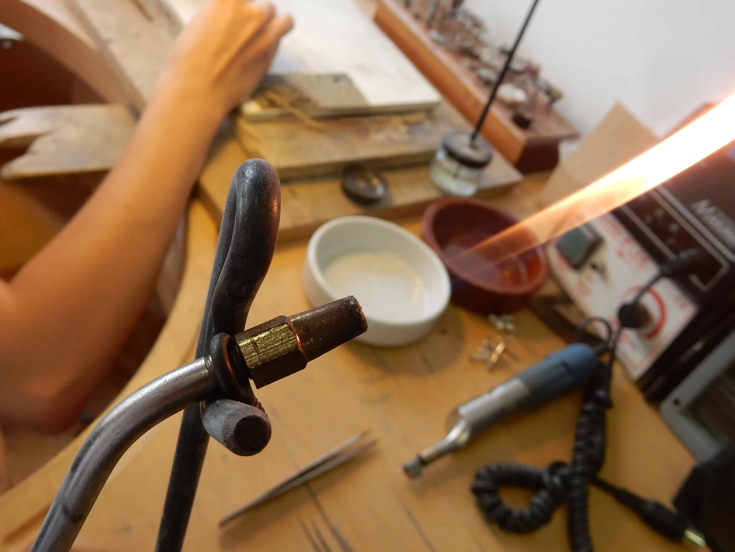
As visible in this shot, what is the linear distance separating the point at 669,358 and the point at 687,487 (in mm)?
129

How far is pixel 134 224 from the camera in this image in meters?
0.43

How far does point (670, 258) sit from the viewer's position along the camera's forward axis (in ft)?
1.69

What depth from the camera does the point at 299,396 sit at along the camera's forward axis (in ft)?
1.43

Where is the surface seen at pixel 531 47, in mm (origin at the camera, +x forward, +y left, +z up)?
(873, -298, 415)

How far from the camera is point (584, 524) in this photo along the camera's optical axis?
16.3 inches

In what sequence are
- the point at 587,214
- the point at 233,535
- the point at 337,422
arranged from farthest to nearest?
the point at 587,214
the point at 337,422
the point at 233,535

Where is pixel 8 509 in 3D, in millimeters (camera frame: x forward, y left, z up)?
(314, 235, -153)

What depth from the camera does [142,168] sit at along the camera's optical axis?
451 millimetres

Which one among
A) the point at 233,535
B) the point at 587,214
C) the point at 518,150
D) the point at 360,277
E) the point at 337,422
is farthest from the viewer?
the point at 518,150

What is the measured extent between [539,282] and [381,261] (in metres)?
0.18

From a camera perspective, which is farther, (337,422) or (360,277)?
(360,277)

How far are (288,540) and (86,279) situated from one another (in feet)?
0.85

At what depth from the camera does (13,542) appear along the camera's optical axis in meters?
0.31

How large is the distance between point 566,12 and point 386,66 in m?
0.33

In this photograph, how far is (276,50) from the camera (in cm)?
62

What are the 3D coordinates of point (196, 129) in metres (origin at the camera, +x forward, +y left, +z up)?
(0.50, 0.18, 0.15)

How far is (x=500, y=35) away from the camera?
926 millimetres

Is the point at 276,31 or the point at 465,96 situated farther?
the point at 465,96

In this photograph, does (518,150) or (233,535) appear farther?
(518,150)

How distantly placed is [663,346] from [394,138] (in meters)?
0.40

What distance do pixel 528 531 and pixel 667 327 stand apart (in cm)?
27

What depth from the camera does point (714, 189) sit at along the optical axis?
1.58 feet
